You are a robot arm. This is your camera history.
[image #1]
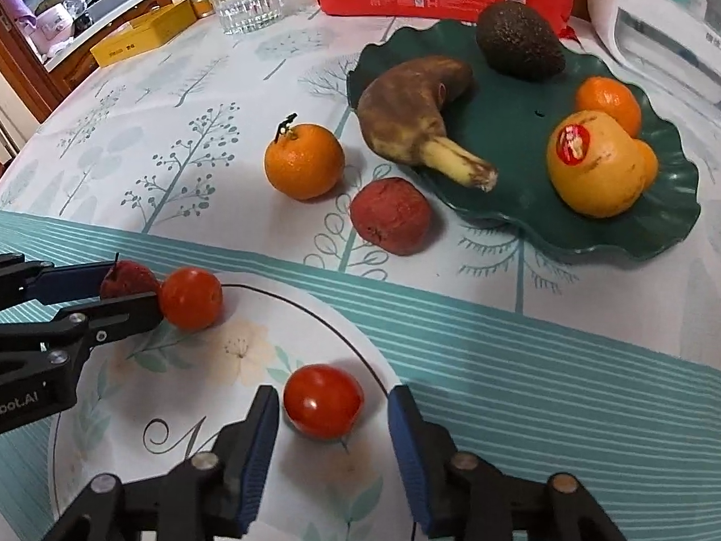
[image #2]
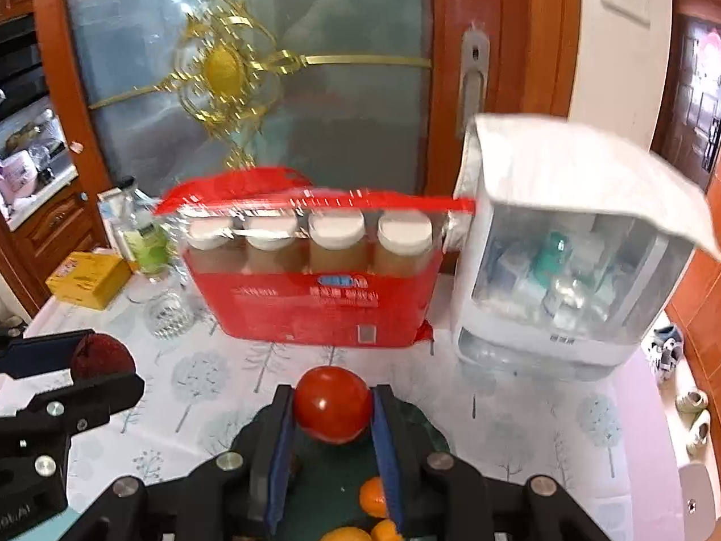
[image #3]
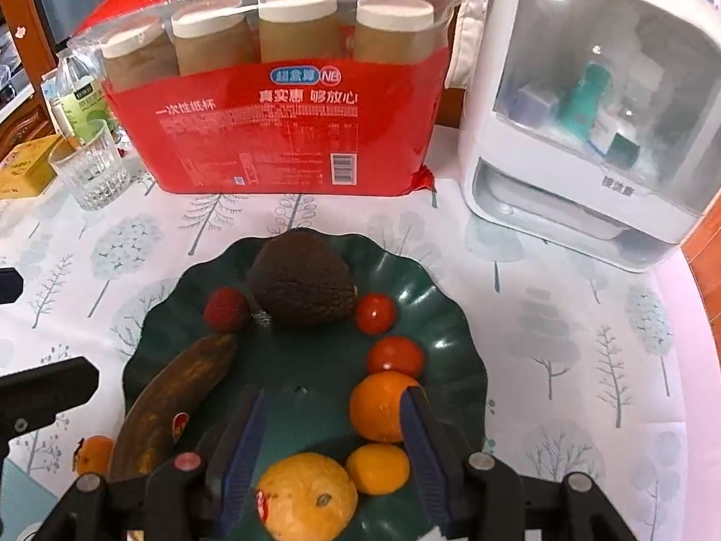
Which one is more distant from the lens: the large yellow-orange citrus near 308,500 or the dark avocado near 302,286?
the dark avocado

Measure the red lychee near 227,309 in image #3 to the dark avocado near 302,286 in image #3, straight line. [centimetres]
5.8 cm

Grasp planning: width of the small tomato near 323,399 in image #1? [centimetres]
2.7 cm

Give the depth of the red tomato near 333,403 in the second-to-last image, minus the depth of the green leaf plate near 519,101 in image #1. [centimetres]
-7.4 cm

